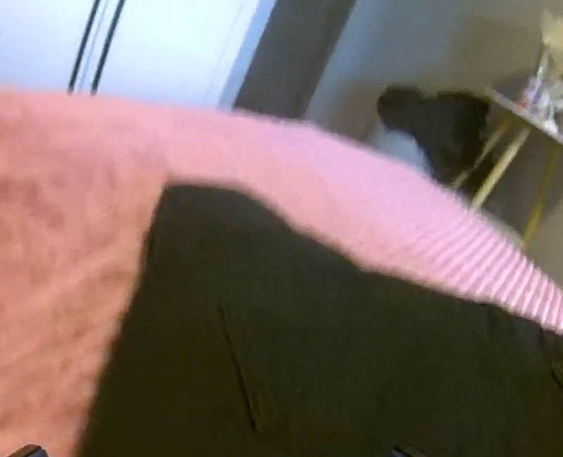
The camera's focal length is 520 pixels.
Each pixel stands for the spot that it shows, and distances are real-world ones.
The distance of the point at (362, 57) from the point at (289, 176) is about 90 inches.
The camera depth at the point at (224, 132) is 24 inches.
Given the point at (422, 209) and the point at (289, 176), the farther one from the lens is the point at (422, 209).
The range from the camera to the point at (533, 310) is 22 inches.
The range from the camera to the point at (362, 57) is 104 inches.
